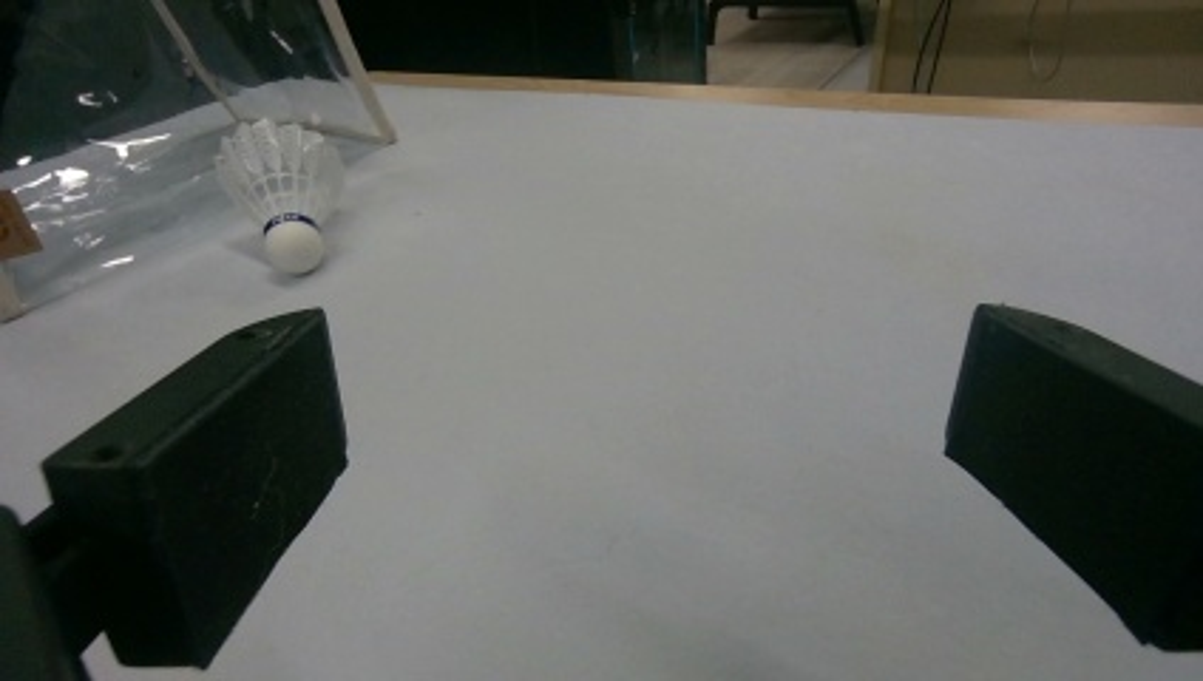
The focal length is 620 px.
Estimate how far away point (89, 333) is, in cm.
28.6
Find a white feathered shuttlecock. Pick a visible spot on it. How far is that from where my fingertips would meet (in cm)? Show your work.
Where the fingertips would meet: pixel (649, 376), depth ~ 11.2 cm
White feathered shuttlecock: pixel (276, 163), depth ~ 31.0 cm
Forward = object depth - fingertip depth = 31.0 - 11.2 = 19.8 cm
Right of the fingertips ~ -17.2 cm
Down from the fingertips ~ -9.6 cm
Distance = sqrt(forward**2 + right**2 + down**2) = sqrt(19.8**2 + (-17.2)**2 + (-9.6)**2) = 27.9 cm
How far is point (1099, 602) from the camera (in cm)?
13.3
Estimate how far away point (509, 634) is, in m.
0.15
